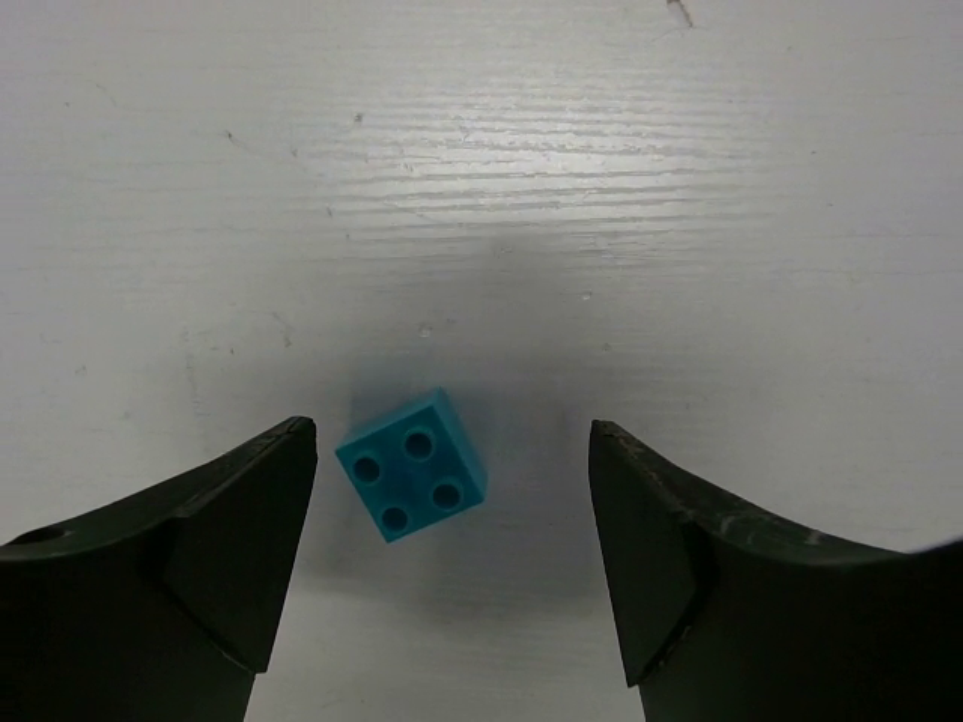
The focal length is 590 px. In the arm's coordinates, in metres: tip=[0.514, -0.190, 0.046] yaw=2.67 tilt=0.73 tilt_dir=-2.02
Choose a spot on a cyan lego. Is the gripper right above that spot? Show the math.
Cyan lego: pixel (413, 465)
Where the gripper would land: (452, 421)
Offset right in the image ≈ -0.010 m
Offset up in the image ≈ -0.012 m
Image right, in the arm's axes = (cos(yaw), sin(yaw)) = (cos(2.67), sin(2.67)) = (-0.891, 0.454)
Image up, in the arm's axes = (-sin(yaw), cos(yaw)) = (-0.454, -0.891)
Move = offset right × image right + offset up × image up = -0.010 × (-0.891, 0.454) + (-0.012) × (-0.454, -0.891) = (0.014, 0.006) m
New position = tip + move = (0.514, -0.190) + (0.014, 0.006) = (0.528, -0.184) m
Length of the move = √(0.014² + 0.006²) = 0.015 m
Lined up (within 0.02 m)? 0.015 < 0.02, so yes
